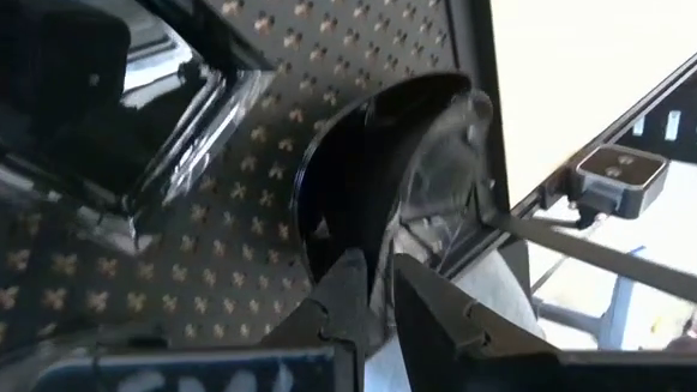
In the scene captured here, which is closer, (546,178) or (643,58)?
(546,178)

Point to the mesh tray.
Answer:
(239, 237)

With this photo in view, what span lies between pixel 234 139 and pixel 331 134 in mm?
35

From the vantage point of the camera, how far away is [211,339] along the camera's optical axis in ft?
0.500

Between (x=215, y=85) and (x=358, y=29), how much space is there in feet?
0.203

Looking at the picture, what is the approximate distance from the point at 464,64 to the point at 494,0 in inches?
1.45

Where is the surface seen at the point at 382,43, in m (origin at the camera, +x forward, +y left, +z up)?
(0.158, -0.014, 0.062)

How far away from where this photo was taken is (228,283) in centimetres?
15.0

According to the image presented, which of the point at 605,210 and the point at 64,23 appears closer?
the point at 64,23

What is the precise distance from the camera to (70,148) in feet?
0.334

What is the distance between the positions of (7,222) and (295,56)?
99mm

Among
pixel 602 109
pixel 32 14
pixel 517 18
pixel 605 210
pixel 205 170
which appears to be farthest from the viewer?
pixel 602 109

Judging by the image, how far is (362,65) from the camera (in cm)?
15.6

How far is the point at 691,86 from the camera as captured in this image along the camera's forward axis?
0.540 metres

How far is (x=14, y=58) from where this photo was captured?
92 mm

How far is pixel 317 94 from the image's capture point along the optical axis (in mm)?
148

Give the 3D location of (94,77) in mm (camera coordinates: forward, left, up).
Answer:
(102, 67, 31)

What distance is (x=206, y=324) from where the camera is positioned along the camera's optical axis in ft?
0.489
